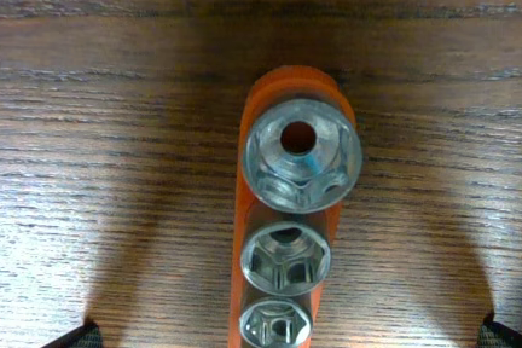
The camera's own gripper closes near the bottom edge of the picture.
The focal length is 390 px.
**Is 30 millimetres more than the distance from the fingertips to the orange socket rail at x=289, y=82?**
No.

